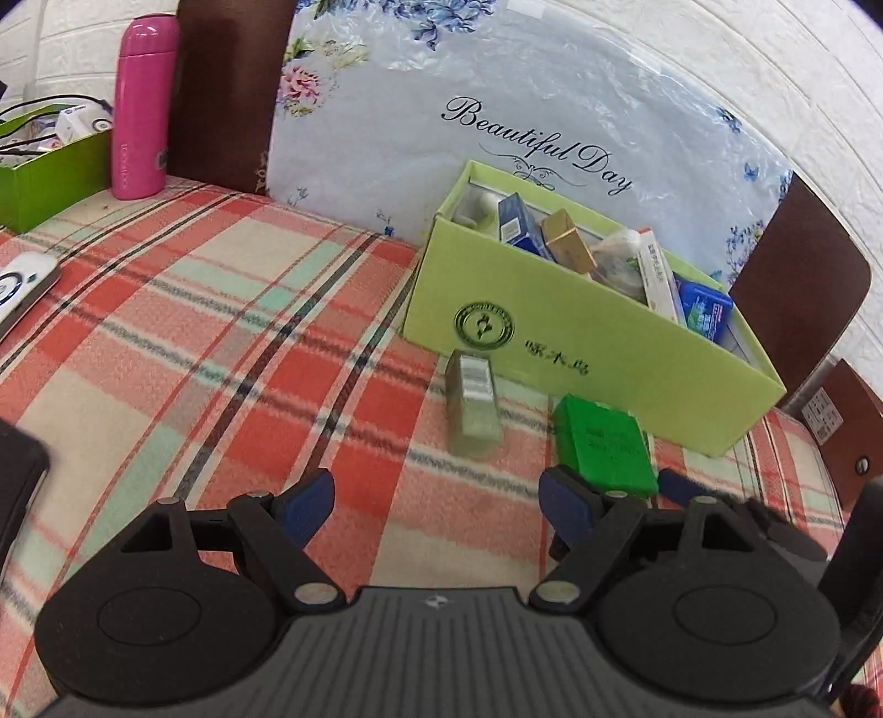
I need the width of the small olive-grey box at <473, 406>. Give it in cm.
2.8
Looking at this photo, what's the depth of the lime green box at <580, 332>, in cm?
22.9
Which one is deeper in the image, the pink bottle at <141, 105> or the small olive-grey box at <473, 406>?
pink bottle
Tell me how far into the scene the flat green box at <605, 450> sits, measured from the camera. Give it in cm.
22.2
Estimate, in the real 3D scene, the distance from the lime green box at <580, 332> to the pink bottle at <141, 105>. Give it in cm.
43.0
